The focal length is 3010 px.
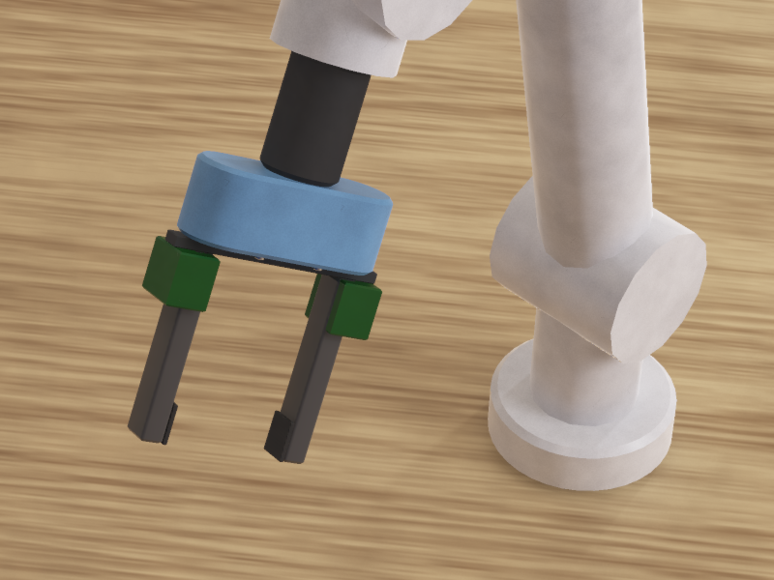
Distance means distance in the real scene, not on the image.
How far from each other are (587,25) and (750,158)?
51.3cm

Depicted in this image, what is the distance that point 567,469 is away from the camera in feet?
5.879

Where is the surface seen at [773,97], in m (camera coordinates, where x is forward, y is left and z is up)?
(2.110, -0.271, 0.135)

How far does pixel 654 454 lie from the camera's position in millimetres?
1808

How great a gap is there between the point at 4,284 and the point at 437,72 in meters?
0.369

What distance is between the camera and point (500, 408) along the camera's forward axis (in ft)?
5.940

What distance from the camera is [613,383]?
1781 mm

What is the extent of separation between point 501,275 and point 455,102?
1.156 ft

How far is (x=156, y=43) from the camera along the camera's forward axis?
2.130 metres

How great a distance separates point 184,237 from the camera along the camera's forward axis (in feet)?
4.901

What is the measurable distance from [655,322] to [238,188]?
35.5cm

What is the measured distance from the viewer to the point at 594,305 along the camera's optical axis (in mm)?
1712

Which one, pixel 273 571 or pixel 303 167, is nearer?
pixel 303 167

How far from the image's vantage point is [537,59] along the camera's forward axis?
1.600 metres

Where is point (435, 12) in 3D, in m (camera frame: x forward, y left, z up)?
(1.489, -0.024, 0.138)

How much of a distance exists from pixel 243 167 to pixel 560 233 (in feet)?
0.879

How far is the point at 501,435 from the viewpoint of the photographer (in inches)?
71.39

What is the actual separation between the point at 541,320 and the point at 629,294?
8.4cm

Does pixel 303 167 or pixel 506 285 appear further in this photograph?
pixel 506 285

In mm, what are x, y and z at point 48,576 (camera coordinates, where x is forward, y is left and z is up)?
(1738, 195, -166)
